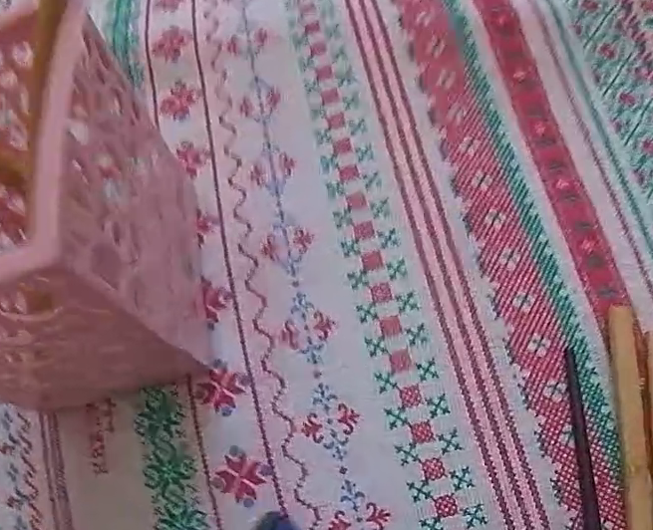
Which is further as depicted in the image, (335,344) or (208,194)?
(208,194)

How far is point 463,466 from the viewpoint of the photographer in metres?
0.16

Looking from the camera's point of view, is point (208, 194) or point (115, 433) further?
point (208, 194)

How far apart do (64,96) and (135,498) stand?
0.12m

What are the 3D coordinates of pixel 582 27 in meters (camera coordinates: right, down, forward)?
(0.090, -0.094, 0.208)

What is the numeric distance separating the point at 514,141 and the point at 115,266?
137mm

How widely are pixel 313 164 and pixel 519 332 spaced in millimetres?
89

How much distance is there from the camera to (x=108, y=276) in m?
0.12

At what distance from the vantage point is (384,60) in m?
0.22

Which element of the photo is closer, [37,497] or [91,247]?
[91,247]

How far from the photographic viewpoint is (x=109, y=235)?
0.13m

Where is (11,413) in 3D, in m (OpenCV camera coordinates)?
(-0.117, 0.046, 0.196)

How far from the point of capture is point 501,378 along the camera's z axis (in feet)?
0.56

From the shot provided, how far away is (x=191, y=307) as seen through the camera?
0.594 feet

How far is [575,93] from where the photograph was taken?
0.20 metres

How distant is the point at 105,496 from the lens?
179 millimetres

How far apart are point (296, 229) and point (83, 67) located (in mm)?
96

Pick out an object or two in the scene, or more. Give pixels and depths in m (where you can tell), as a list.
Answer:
- pink lattice holder (14, 230)
- patterned tablecloth (413, 111): 0.210 m
